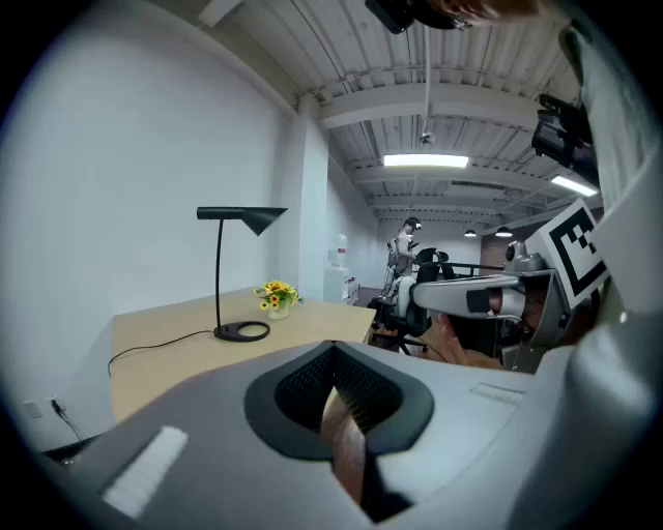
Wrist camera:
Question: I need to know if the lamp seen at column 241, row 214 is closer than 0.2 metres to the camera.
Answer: nope

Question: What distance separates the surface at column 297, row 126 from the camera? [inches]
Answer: The depth is 53.0 inches.

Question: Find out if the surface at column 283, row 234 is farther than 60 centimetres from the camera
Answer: yep

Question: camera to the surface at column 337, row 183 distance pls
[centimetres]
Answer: 272.5 centimetres or so.

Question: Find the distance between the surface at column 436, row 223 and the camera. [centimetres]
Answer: Depth: 485.9 centimetres.

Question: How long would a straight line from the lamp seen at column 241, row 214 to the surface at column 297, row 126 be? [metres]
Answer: 1.595 metres or so.

